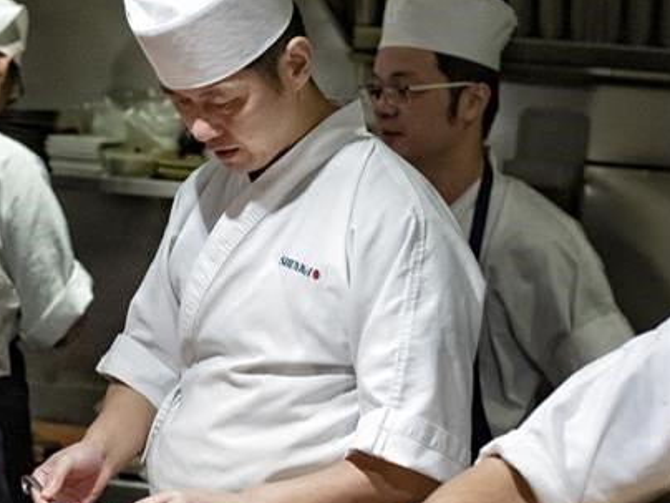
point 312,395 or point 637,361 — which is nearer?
point 637,361

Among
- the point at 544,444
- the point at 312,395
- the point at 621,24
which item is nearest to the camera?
the point at 544,444

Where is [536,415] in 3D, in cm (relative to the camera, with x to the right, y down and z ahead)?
(26, 22, 258)

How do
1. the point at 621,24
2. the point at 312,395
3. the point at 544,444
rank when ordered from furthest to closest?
1. the point at 621,24
2. the point at 312,395
3. the point at 544,444

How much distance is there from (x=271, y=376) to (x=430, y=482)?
13.6 inches

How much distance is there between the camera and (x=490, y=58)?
4.50 metres

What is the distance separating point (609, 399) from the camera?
8.39ft

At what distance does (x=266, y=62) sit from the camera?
305 cm

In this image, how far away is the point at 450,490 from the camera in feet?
8.19

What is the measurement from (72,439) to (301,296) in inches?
102

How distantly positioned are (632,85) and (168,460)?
2.64m

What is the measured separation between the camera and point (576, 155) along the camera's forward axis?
5.49 meters

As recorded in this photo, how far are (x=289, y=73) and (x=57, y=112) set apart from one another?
285cm

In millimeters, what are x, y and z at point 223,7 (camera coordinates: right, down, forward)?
(-172, -375, 2987)

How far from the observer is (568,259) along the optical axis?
449 cm

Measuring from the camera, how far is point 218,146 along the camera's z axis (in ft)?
10.2

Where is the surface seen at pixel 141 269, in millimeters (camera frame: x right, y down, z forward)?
(-590, 55, 5905)

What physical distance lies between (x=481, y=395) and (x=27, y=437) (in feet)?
3.61

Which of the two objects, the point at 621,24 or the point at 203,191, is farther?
the point at 621,24

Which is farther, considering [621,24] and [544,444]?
[621,24]

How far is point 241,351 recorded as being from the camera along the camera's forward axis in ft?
10.2

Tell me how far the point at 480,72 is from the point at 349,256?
1.52 meters

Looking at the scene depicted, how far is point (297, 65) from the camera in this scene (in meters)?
3.09
